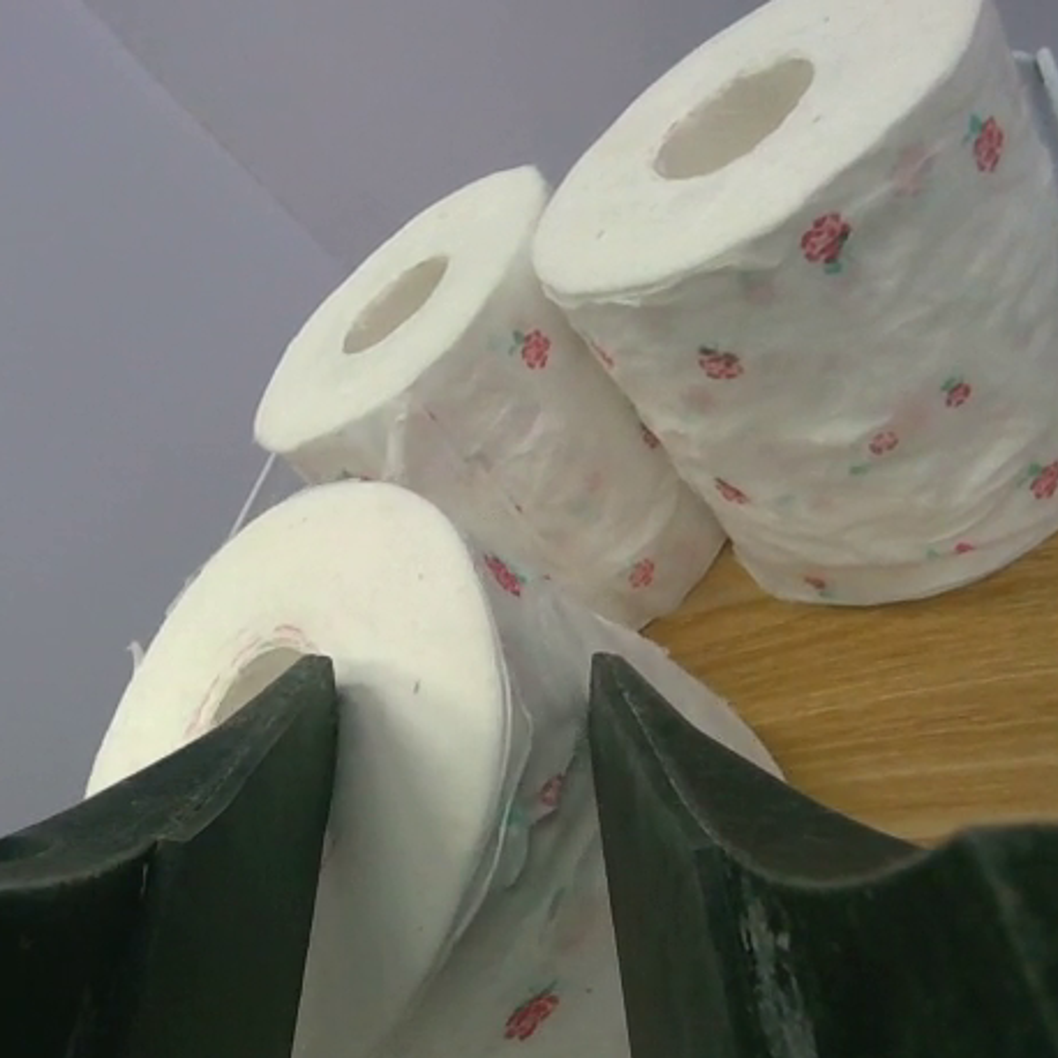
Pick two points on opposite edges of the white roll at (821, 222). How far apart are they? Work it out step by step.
Real span ≈ 14.8 cm
Edge pixels: (698, 49), (1046, 536)
Span in pixels = sqrt((1046 - 698)^2 + (536 - 49)^2) = 599 px
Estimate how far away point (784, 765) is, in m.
0.225
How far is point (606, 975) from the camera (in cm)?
15.2
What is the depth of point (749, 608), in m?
0.262
